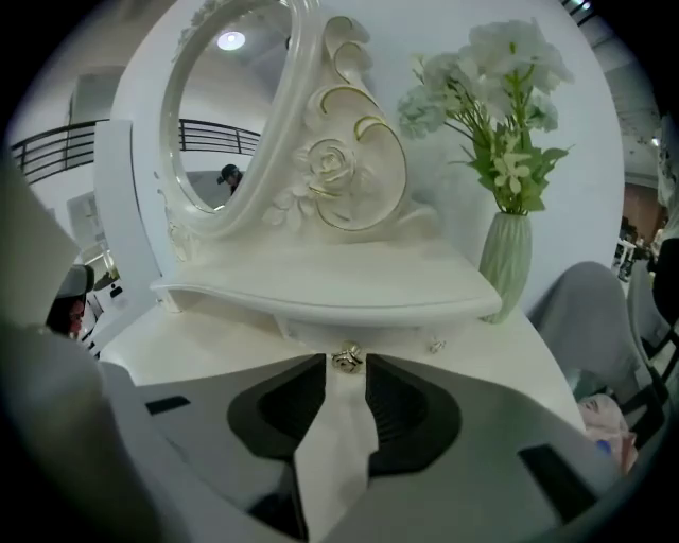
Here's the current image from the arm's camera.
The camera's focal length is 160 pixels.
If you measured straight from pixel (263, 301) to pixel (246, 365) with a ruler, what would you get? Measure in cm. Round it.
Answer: 12 cm
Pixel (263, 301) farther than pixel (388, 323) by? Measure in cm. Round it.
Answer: Close to 3 cm.
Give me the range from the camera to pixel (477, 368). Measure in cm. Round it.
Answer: It's roughly 11 cm from the lens.
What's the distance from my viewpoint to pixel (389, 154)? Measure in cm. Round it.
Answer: Close to 14 cm.
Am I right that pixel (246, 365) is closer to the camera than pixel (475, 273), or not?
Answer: no
